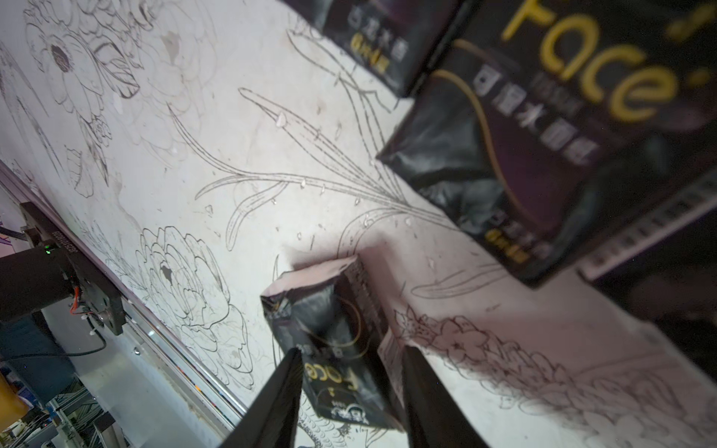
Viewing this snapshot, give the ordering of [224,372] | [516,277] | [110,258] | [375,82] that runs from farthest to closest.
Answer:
[110,258], [224,372], [375,82], [516,277]

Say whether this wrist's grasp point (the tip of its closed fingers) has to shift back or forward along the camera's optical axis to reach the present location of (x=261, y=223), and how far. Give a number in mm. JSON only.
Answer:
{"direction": "forward", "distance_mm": 32}

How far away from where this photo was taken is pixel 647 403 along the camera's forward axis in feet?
0.237

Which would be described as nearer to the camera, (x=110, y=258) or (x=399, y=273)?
(x=399, y=273)

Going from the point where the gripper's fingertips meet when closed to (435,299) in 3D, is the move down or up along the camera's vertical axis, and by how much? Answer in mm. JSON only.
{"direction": "up", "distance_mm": 23}

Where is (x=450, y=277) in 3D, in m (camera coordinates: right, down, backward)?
(0.035, 0.019, -0.089)

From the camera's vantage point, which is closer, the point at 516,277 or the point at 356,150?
the point at 516,277

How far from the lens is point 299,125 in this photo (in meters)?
0.099

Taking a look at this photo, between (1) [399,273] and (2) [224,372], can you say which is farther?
(2) [224,372]

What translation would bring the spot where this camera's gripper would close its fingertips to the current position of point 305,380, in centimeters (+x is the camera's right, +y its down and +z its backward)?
(-2.1, 1.3, -1.1)

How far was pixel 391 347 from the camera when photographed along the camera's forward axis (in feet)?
0.335

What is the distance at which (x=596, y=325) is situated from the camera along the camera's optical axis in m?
0.072

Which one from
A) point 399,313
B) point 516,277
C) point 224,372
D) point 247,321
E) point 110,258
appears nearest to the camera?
point 516,277

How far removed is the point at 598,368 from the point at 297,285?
100 millimetres

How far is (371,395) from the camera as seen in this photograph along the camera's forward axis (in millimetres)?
92

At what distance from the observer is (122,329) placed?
0.299 metres

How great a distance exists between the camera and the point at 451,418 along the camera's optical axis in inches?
2.46

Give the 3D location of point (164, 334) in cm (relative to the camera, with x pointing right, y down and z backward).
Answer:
(-18.1, 10.4, -24.3)

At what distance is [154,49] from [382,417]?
187 mm

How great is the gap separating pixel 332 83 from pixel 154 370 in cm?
36.6

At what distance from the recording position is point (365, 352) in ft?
0.291

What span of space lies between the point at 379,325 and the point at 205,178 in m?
0.116

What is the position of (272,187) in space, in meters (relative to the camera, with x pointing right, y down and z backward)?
(-0.037, -0.014, -0.116)

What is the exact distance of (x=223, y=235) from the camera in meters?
0.146

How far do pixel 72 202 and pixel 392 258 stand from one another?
338 mm

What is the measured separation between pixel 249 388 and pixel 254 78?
20.1 centimetres

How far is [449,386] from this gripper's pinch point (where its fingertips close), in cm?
4.3
